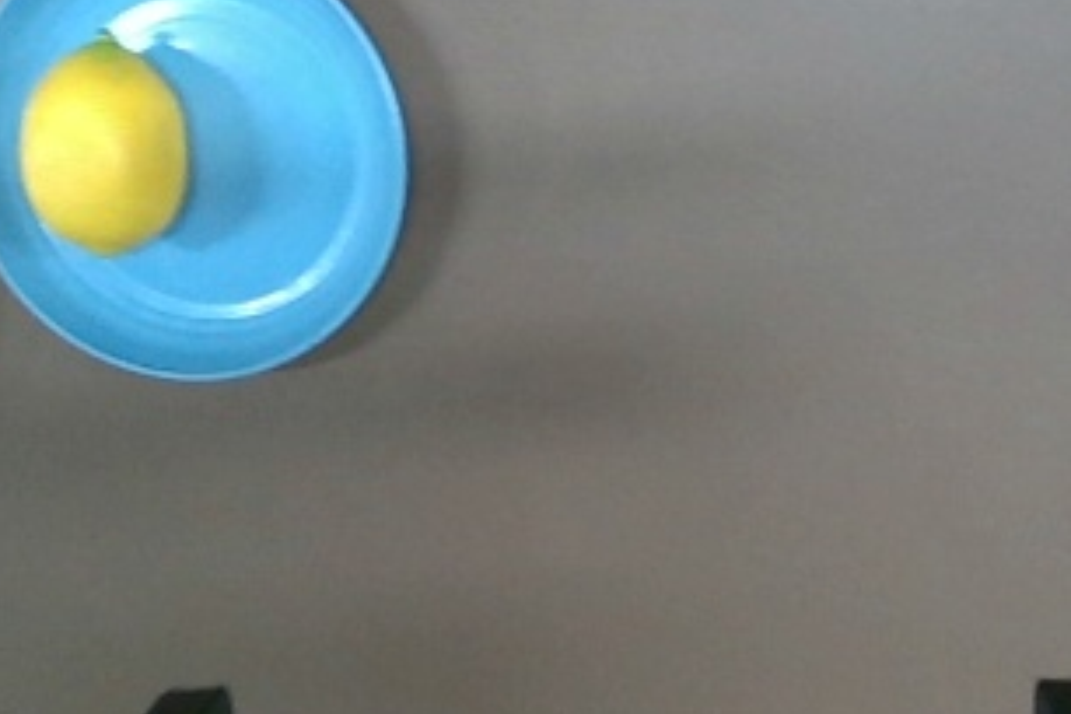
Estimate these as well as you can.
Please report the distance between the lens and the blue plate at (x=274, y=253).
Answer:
59.5 centimetres
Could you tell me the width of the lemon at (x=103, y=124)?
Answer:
6.6 centimetres
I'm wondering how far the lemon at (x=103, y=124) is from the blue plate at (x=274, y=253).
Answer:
9.1 centimetres
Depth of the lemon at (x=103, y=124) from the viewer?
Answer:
54.2 centimetres
